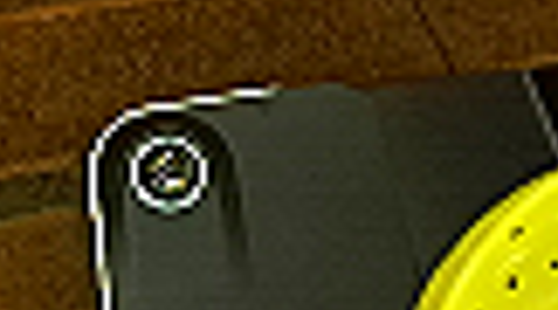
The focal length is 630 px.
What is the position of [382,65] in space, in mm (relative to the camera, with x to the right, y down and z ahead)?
(138, -119, 828)

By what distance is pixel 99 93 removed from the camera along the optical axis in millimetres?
750

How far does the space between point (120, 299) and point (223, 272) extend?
0.071 metres

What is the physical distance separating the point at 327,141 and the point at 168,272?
15.1 centimetres

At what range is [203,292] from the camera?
17.00 inches

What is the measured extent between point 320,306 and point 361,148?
0.123 meters

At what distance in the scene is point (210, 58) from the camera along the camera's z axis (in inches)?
30.84

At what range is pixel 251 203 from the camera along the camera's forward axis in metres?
0.451

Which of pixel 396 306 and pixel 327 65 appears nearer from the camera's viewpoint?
pixel 396 306

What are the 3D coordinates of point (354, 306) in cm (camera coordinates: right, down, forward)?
(5.4, 10.8, 44.4)

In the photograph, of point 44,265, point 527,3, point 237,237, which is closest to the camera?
point 237,237

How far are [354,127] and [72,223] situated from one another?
0.386 meters

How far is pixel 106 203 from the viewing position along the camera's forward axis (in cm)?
43.3

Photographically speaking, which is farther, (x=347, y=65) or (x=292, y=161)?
(x=347, y=65)

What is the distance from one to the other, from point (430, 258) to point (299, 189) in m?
0.111

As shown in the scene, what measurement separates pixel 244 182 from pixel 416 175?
0.136m

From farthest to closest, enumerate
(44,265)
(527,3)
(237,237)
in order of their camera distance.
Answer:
(527,3) > (44,265) > (237,237)

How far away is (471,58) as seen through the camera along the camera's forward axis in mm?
859

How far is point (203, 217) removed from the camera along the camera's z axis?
443mm

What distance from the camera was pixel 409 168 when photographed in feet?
1.590

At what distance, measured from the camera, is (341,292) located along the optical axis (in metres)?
0.445

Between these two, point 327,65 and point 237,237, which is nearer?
point 237,237

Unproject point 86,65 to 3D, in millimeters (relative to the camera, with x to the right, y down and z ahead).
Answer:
(-230, -107, 752)
